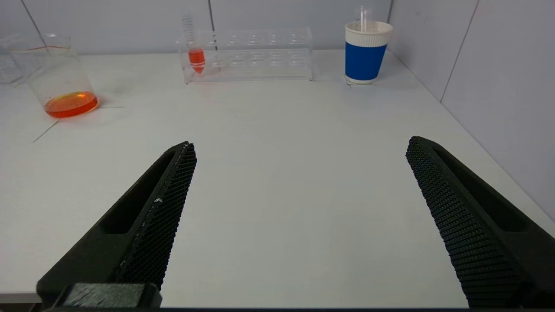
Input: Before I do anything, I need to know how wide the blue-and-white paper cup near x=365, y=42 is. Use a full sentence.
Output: A grasp on the blue-and-white paper cup near x=365, y=42 requires a jaw opening of about 6.4 centimeters.
